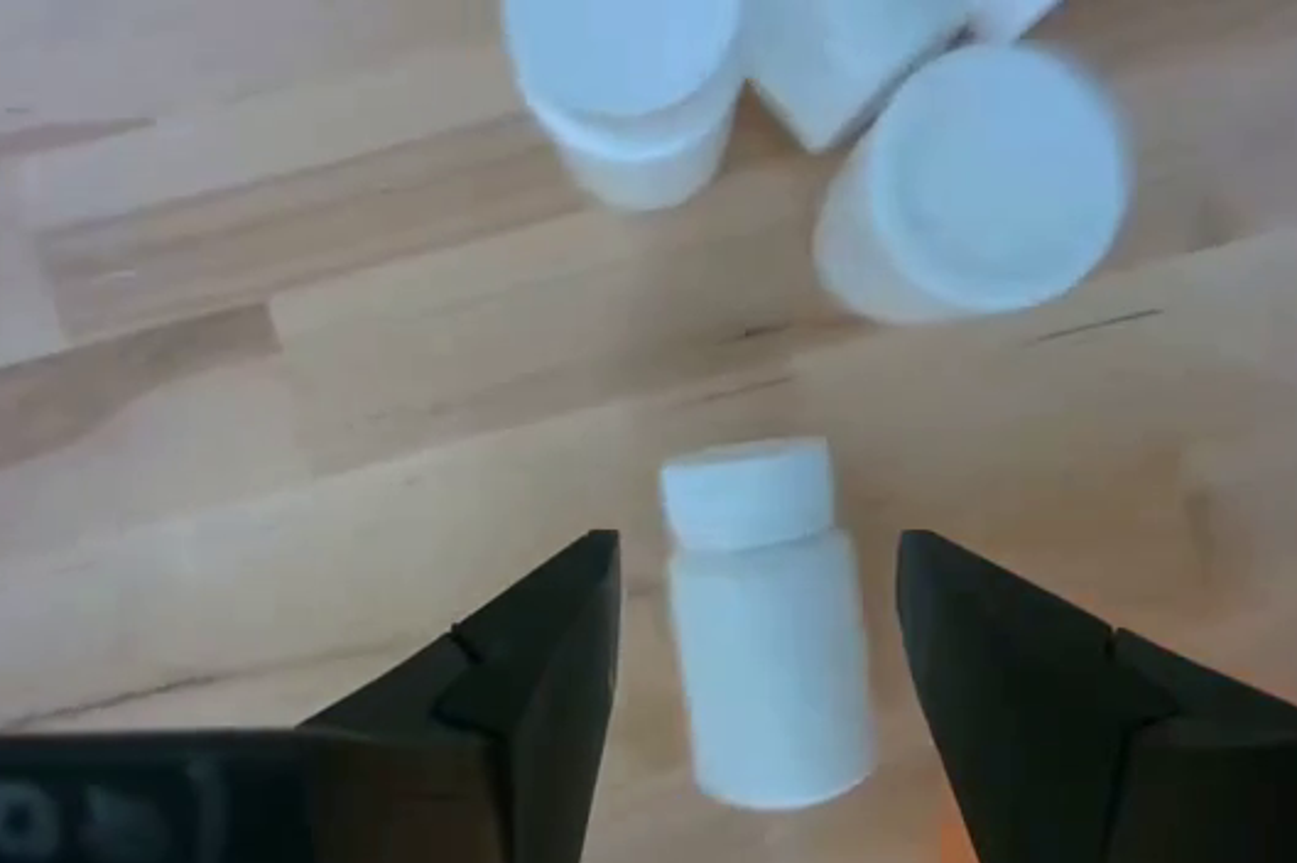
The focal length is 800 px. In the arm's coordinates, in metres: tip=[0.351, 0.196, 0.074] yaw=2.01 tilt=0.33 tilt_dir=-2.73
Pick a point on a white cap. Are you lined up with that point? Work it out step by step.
White cap: pixel (746, 491)
Spot straight below the gripper: (749, 530)
Gap right in the image ~ -0.001 m
Gap up in the image ~ 0.008 m
Image right, in the arm's axes = (cos(yaw), sin(yaw)) = (cos(2.01), sin(2.01)) = (-0.425, 0.905)
Image up, in the arm's axes = (-sin(yaw), cos(yaw)) = (-0.905, -0.425)
Move = gap right * image right + gap up * image up = -0.001 * (-0.425, 0.905) + 0.008 * (-0.905, -0.425) = (-0.007, -0.004) m
New position = tip + move = (0.351, 0.196) + (-0.007, -0.004) = (0.344, 0.192) m
Length of the move = sqrt((-0.007)**2 + (-0.004)**2) = 0.008 m
Lined up (within 0.02 m)? 0.008 < 0.02, so yes
